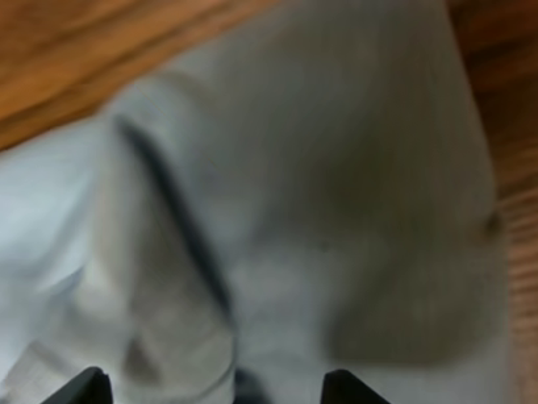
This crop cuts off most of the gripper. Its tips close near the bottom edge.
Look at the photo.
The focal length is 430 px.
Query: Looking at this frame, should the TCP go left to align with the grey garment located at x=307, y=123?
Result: No.
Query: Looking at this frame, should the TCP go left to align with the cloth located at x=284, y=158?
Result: No.
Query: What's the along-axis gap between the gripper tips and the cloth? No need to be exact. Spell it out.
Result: Three centimetres.
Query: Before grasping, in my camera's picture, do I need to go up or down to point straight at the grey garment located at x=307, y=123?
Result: Up.
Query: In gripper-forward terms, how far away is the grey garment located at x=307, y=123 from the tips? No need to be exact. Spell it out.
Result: Three centimetres.
